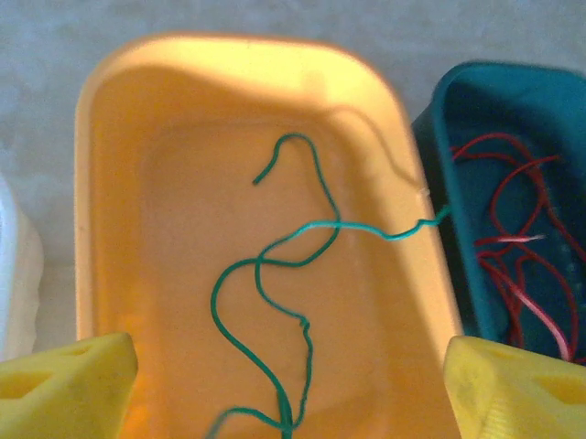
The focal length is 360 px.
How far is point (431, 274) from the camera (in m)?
0.18
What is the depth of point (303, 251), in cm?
22.8
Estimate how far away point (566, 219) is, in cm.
28.3
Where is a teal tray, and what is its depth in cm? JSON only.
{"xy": [458, 110], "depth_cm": 26.5}
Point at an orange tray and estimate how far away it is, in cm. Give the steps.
Location: (119, 183)
Opposite edges: (267, 40), (267, 416)
Size in the image = 416 − 40 = 376 px
Real size ≈ 20.1 cm
Depth = focal length × real size ÷ size in the image = 360 × 20.1 ÷ 376 = 19.2 cm
